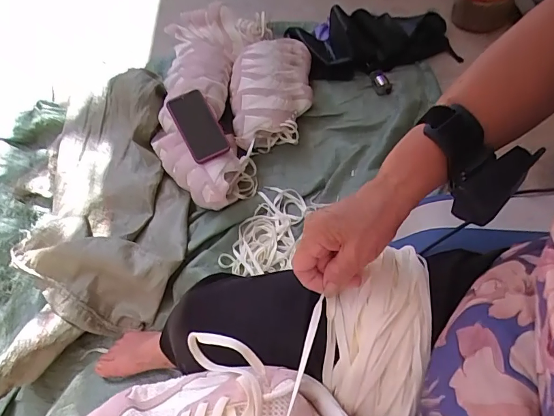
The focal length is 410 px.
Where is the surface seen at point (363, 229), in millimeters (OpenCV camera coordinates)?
(68, 17, 319)

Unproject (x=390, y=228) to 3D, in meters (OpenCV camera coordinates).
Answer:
(0.092, 0.016, 0.329)

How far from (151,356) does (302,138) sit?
59.0 cm

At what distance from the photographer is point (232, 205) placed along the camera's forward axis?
0.890 m

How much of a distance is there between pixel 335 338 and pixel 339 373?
30 mm

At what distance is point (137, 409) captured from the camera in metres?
0.337

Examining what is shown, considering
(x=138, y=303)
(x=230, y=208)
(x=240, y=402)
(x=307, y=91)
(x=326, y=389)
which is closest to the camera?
(x=240, y=402)

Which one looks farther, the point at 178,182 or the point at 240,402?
the point at 178,182

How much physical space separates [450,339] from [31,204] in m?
0.989

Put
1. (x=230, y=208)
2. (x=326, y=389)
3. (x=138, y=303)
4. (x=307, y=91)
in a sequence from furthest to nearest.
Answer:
(x=307, y=91), (x=230, y=208), (x=138, y=303), (x=326, y=389)

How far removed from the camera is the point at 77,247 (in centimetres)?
74.6

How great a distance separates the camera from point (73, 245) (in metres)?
0.744

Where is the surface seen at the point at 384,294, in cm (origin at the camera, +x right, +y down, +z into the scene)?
(9.5, 7.6, 35.9)

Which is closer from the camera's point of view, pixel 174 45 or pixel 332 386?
pixel 332 386

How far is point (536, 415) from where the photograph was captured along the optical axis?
247mm

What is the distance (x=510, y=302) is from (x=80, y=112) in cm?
102.0

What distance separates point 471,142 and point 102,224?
80.4cm

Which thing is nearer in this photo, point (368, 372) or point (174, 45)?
point (368, 372)

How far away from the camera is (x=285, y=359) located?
370 mm

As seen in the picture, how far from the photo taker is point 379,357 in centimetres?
34.3

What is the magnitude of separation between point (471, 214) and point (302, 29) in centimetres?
99.0

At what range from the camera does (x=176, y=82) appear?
0.938 metres

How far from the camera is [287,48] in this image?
3.487 ft
